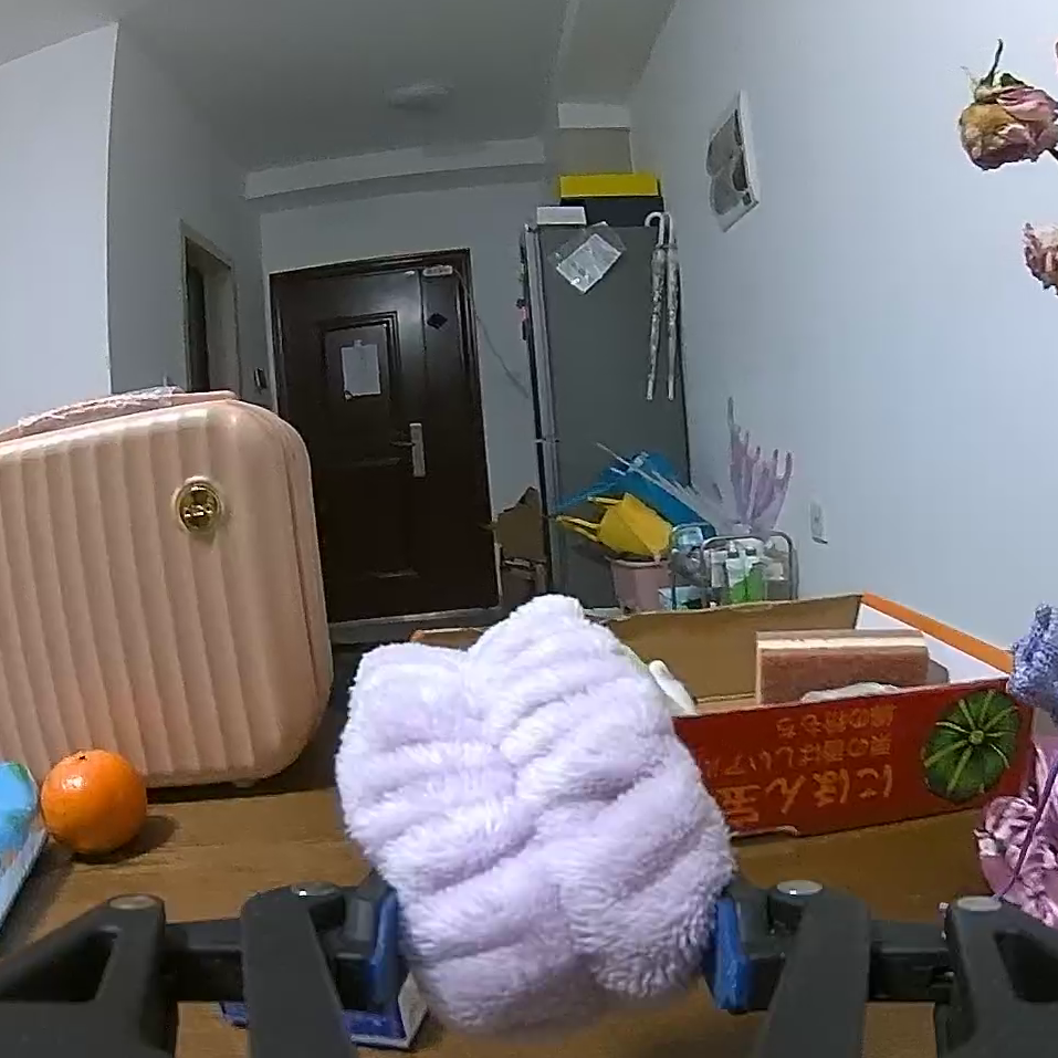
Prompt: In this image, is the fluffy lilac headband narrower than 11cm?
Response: yep

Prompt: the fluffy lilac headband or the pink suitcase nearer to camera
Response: the fluffy lilac headband

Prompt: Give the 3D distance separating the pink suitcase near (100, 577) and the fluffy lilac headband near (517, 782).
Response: around 40.8cm

